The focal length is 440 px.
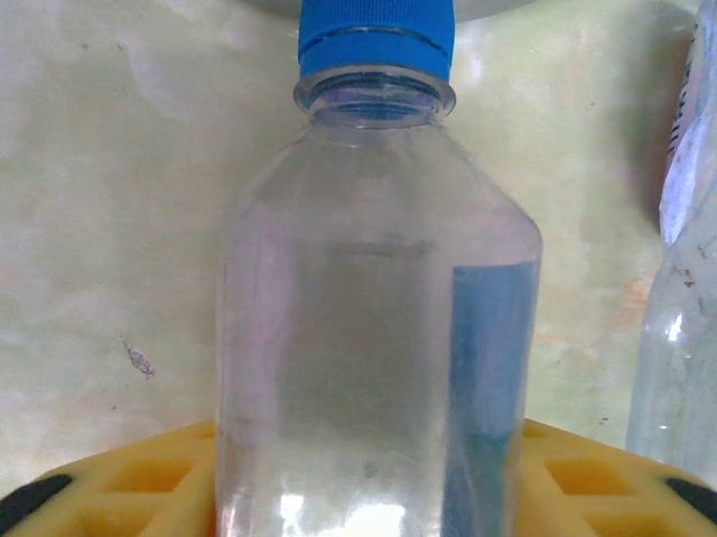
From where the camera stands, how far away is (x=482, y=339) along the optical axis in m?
0.060

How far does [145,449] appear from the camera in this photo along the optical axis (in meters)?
0.071

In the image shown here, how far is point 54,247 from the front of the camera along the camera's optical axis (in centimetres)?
10.6

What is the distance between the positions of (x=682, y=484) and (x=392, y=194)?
57mm

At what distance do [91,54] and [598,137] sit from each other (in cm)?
13.3

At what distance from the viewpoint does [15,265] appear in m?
0.105

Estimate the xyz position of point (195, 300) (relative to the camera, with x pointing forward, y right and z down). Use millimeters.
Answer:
(109, -41, 8)

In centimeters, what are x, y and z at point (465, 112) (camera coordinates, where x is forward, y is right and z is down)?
(11.6, 2.8, -4.1)

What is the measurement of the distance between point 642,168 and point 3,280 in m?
0.168

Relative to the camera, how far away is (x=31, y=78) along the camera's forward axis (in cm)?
10.6

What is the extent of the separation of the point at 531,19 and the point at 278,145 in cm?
7.7

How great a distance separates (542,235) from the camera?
118 mm

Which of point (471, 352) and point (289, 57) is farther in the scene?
point (289, 57)

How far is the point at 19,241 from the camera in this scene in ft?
0.346

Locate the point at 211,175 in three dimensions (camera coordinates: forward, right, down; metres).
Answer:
(0.110, -0.037, -0.023)

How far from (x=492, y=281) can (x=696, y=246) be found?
0.097 meters

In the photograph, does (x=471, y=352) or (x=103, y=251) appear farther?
(x=103, y=251)

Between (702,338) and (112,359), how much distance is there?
15.7cm

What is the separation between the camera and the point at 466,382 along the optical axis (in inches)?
2.34

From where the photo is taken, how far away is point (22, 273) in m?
0.105

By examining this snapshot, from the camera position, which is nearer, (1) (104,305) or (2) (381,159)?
(2) (381,159)
